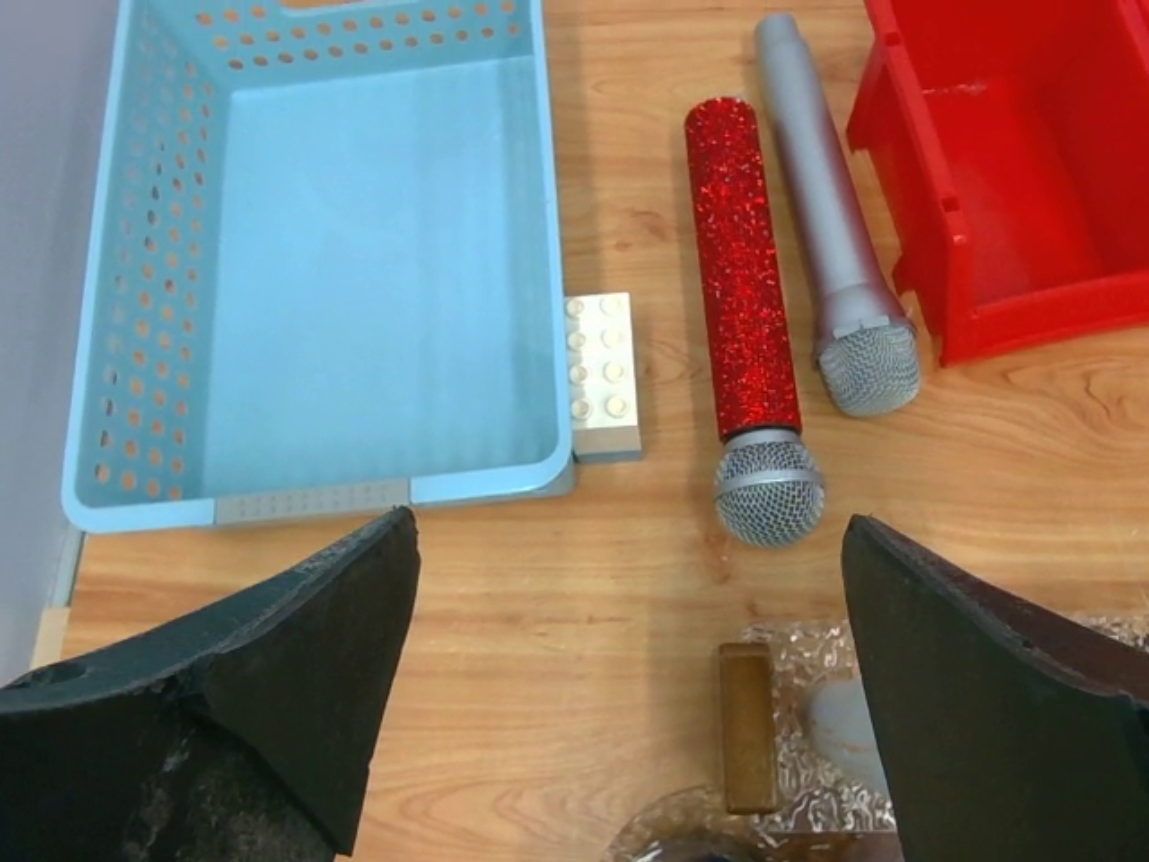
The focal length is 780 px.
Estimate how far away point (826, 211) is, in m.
0.38
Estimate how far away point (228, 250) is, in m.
0.43
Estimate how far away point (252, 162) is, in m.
0.45
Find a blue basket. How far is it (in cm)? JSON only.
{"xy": [149, 268], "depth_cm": 37.7}
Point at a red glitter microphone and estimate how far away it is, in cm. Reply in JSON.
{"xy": [740, 268], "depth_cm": 37.4}
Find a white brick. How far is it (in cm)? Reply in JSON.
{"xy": [602, 370], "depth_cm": 34.2}
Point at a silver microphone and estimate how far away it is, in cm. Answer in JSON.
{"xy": [832, 218], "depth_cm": 38.2}
